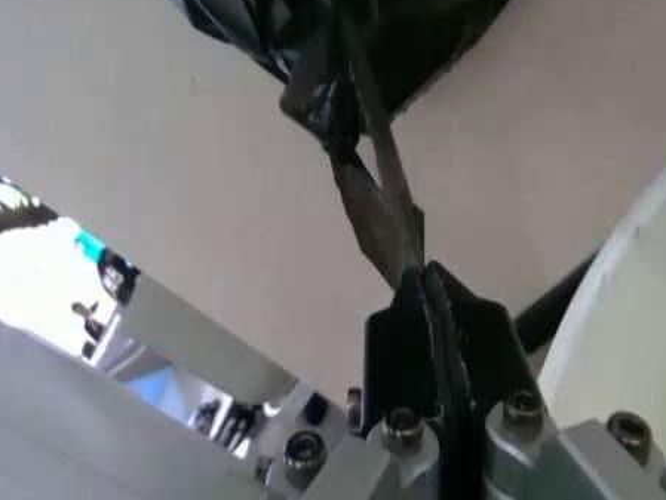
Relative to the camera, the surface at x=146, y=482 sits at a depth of 120.2 centimeters.
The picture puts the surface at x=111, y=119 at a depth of 58.0 centimeters.
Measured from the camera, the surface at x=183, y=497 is 122.7 centimeters away.
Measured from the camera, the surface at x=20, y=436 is 111.0 centimeters away.
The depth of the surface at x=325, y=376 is 75.3 centimeters.
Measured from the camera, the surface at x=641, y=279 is 21.1 centimeters away.
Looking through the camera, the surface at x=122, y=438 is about 121.0 centimeters away.
